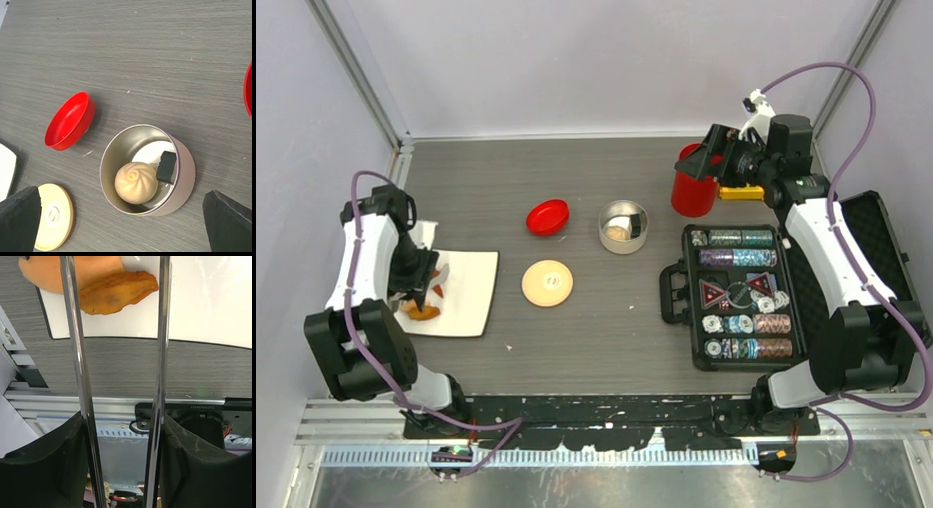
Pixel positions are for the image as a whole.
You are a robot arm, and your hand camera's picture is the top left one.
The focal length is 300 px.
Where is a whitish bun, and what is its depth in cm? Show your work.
Position in the image: (136, 181)
Edge pixels: (114, 182), (158, 184)
Span in pixels = sqrt((158 - 114)^2 + (184 - 182)^2) = 44 px
Real span ≈ 6.1 cm
Depth = focal length * real span / span in pixels = 300 * 6.1 / 44 = 41.6 cm
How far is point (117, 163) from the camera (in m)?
0.427
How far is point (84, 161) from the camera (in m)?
0.514
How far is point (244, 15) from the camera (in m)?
0.403
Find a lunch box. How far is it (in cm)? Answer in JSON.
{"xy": [183, 181], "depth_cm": 35.7}
